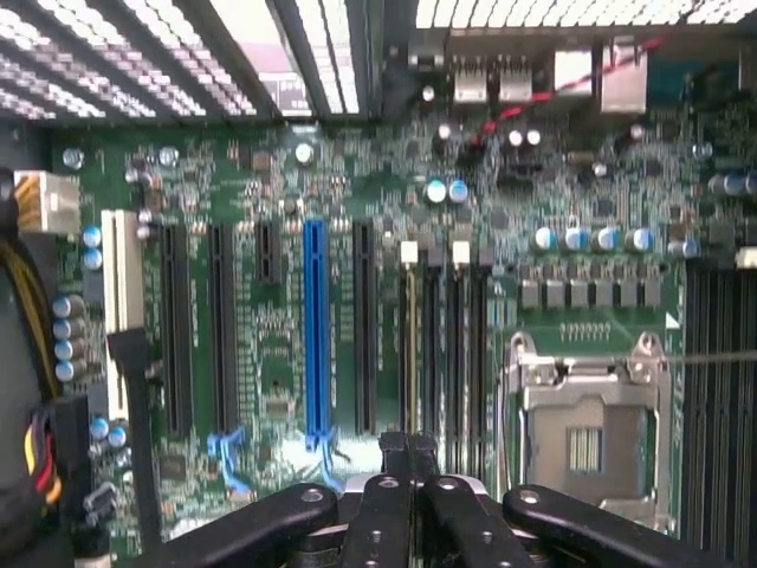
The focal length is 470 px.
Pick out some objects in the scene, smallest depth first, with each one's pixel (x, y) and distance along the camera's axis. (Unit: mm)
1. red wire: [491, 126]; 174 mm
2. white expansion slot: [121, 247]; 191 mm
3. blue capacitor: [575, 239]; 195 mm
4. blue capacitor: [640, 240]; 195 mm
5. blue capacitor: [458, 192]; 195 mm
6. black expansion slot: [269, 253]; 196 mm
7. blue capacitor: [91, 237]; 196 mm
8. blue capacitor: [92, 260]; 197 mm
9. blue expansion slot: [315, 238]; 198 mm
10. black expansion slot: [364, 268]; 198 mm
11. black memory slot: [479, 277]; 199 mm
12. green computer motherboard: [310, 294]; 199 mm
13. blue capacitor: [117, 437]; 200 mm
14. blue capacitor: [98, 428]; 201 mm
15. black expansion slot: [455, 282]; 201 mm
16. black expansion slot: [176, 341]; 202 mm
17. black expansion slot: [221, 296]; 203 mm
18. silver CPU socket: [594, 430]; 204 mm
19. black memory slot: [432, 367]; 204 mm
20. black memory slot: [406, 374]; 205 mm

